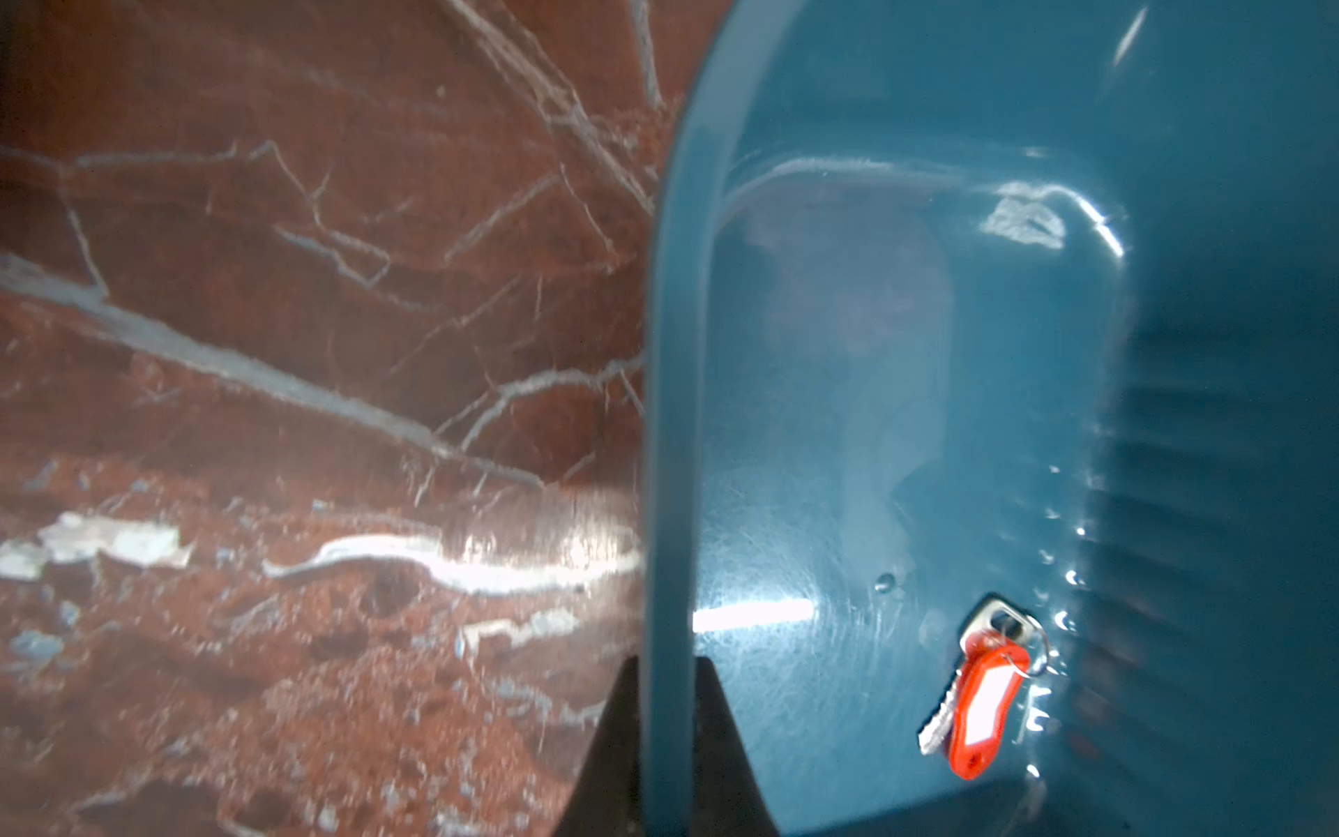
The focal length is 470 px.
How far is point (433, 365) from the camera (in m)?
0.121
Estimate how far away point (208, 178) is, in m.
0.105
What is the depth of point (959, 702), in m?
0.158
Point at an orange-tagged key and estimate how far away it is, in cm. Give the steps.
Pixel: (997, 664)
Edge pixels: (956, 774), (1005, 639)
Size in pixels = √((1005 - 956)² + (774 - 639)²) = 144 px
Physical size ≈ 5.0 cm
Distance = focal length × physical size / size in pixels = 470 × 5.0 / 144 = 16.3 cm
